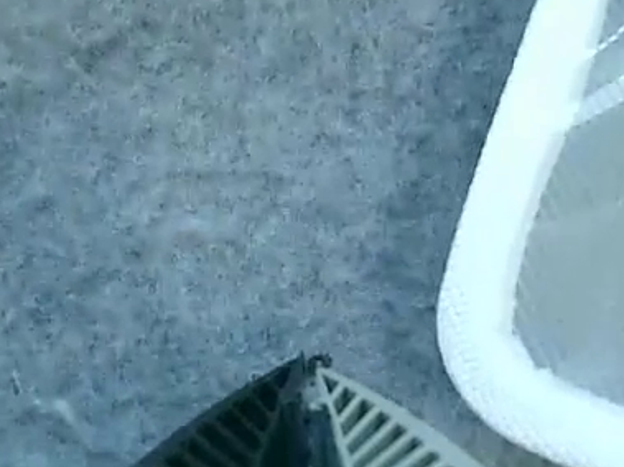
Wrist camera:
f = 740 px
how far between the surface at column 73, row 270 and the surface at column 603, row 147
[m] 0.112
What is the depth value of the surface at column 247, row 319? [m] 0.149
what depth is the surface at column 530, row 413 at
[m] 0.119
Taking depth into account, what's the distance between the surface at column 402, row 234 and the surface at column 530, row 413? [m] 0.043
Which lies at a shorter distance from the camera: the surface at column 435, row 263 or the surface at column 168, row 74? surface at column 435, row 263
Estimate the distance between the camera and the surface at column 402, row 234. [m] 0.145
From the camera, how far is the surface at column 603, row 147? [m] 0.140
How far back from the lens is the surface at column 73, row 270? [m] 0.162
